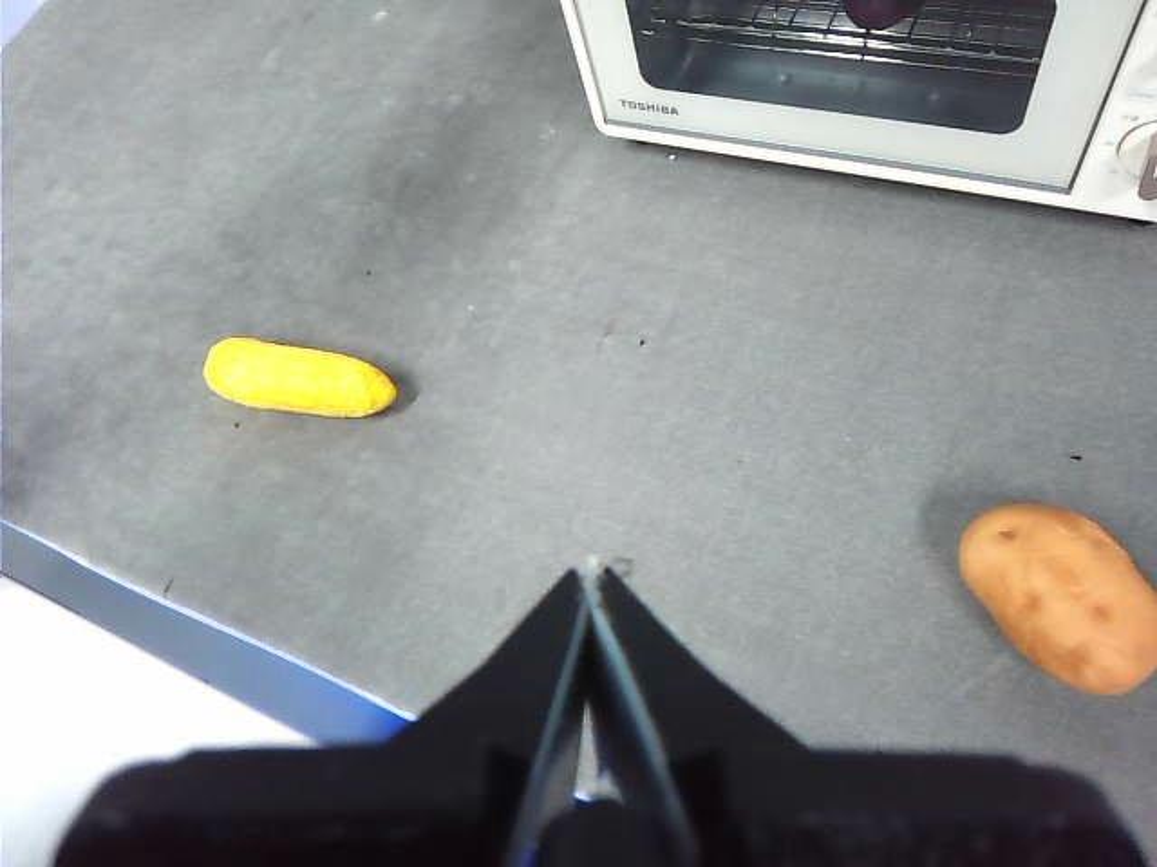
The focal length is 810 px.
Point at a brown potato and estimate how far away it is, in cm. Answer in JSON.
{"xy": [1058, 582], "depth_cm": 35.2}
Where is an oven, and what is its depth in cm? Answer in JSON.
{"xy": [998, 98], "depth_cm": 42.6}
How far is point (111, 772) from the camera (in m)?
0.465
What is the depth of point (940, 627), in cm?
40.6
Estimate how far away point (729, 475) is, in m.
0.464
